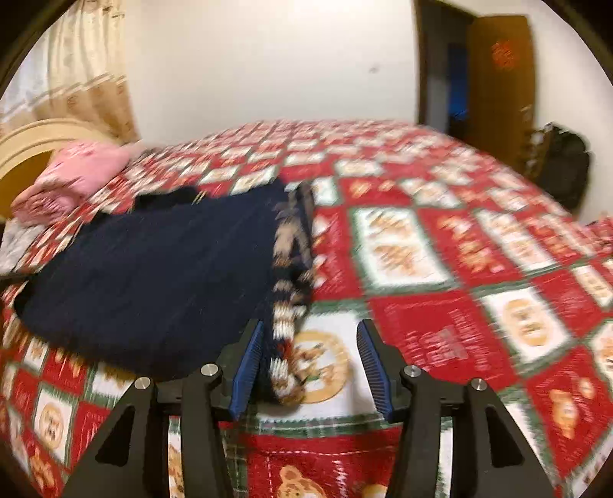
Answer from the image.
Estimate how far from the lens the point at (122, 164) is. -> 0.814 m.
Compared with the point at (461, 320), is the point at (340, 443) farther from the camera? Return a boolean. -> False
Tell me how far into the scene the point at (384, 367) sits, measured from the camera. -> 0.077 m.
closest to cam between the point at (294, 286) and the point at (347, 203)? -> The point at (294, 286).
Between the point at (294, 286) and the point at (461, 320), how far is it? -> 0.127 m.
